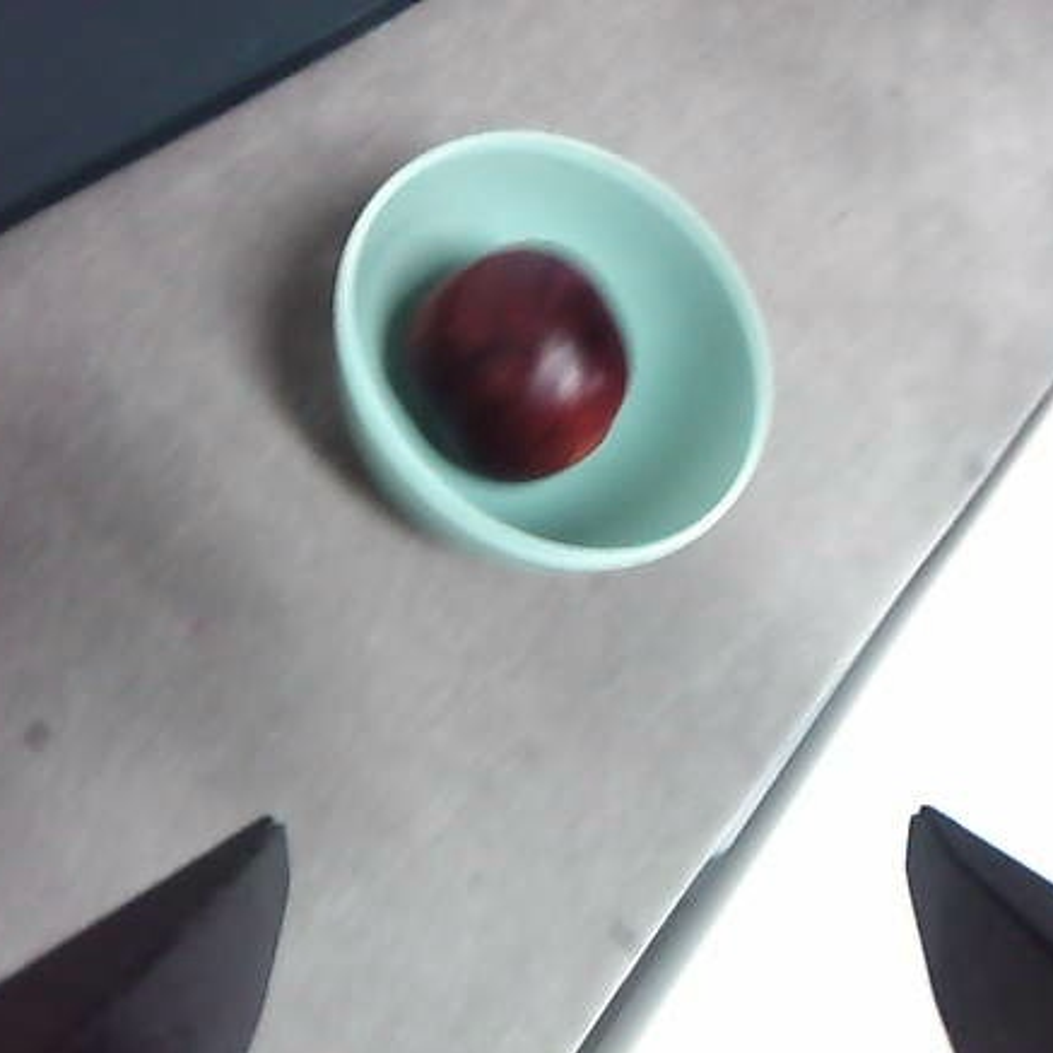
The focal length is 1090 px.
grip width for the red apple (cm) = 5.4
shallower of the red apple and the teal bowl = red apple
